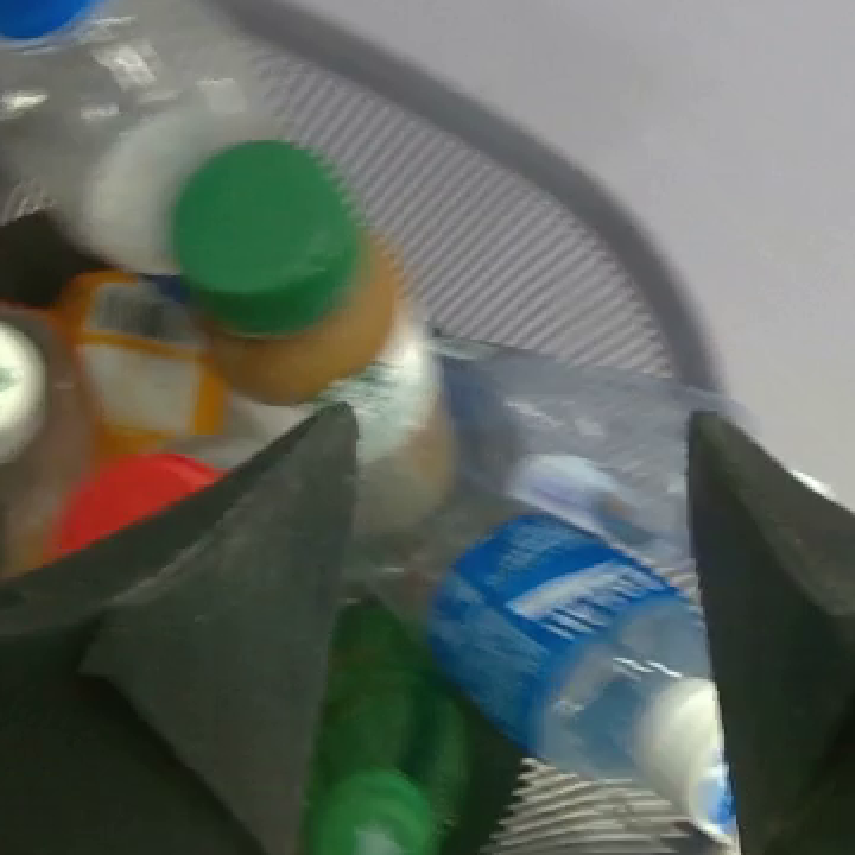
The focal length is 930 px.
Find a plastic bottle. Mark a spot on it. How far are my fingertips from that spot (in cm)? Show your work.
Where the fingertips would meet: at (521, 431), depth: about 14.9 cm
Plastic bottle: at (559, 632), depth: about 26.3 cm
Forward = object depth - fingertip depth = 26.3 - 14.9 = 11.4 cm
Right of the fingertips: about 0.6 cm
Down from the fingertips: about 7.2 cm
Straight-line distance = sqrt(forward^2 + right^2 + down^2) = sqrt(11.4^2 + 0.6^2 + 7.2^2) = 13.5 cm
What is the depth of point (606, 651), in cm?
25.6
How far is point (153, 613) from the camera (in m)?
0.074
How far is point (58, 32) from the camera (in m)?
0.175
